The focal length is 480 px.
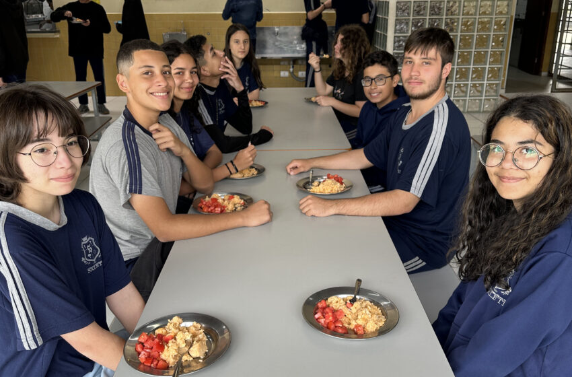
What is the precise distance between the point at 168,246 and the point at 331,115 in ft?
7.14

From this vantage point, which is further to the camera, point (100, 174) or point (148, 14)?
point (148, 14)

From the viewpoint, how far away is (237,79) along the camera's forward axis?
135 inches

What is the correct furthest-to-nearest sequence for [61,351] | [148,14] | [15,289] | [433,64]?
1. [148,14]
2. [433,64]
3. [61,351]
4. [15,289]

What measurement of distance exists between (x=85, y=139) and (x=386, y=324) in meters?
0.97

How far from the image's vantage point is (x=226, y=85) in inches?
142

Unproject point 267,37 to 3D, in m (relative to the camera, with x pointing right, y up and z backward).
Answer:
(-0.29, 2.38, -7.63)

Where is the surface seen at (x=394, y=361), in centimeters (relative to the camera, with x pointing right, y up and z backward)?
(26, -42, -117)

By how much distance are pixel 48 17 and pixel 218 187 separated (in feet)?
22.2

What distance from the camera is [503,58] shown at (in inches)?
247

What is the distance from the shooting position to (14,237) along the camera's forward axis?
115 cm

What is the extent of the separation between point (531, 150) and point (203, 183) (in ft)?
4.83

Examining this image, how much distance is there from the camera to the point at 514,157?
48.9 inches

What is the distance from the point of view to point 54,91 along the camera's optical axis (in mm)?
1320

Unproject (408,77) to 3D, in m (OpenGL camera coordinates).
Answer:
(0.59, 0.54, -2.35)

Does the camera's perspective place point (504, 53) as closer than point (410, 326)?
No

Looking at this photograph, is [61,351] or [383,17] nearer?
[61,351]

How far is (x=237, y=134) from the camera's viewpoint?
3.48 metres

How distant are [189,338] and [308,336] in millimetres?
306

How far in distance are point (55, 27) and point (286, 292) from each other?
7776 mm

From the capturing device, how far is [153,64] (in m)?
2.08

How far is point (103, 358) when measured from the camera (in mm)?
1294

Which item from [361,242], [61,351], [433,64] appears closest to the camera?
[61,351]
